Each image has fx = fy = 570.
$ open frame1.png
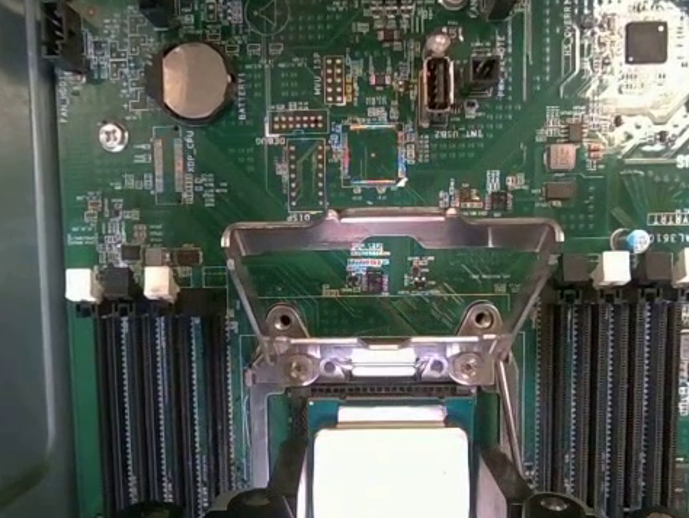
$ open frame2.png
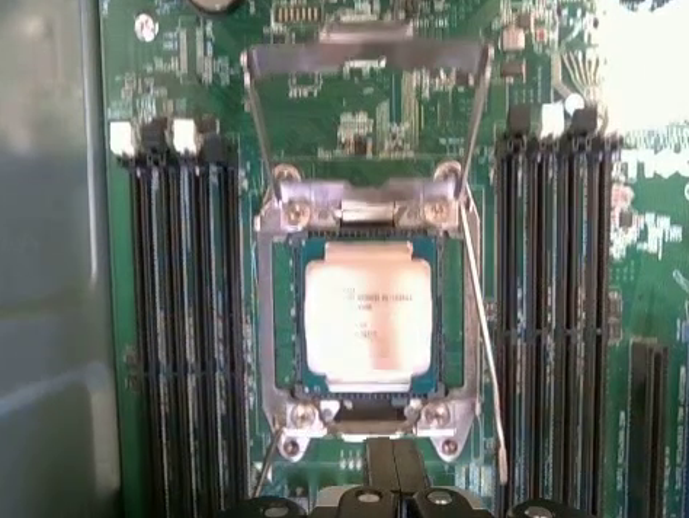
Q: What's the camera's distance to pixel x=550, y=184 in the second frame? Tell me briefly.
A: 19.1 cm.
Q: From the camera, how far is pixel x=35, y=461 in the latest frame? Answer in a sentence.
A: The depth is 16.0 cm.
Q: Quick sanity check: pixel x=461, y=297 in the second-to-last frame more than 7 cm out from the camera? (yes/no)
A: yes
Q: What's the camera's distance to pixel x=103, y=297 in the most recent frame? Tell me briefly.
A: Looks like 19.7 cm.
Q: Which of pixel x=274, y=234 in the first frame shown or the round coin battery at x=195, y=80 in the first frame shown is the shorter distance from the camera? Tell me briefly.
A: Closer: pixel x=274, y=234 in the first frame shown
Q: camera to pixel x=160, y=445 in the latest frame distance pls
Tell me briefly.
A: About 20.1 cm from the camera.
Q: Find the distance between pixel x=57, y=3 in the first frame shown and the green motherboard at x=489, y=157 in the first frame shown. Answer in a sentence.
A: I get 12.0 cm.
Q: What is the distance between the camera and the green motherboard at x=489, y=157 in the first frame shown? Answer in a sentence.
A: It's 15.8 cm away.
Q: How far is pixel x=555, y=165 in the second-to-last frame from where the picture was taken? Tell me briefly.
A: Around 15.5 cm.
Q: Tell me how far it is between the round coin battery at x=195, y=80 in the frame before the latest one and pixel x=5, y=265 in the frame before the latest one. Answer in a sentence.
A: I get 6.8 cm.
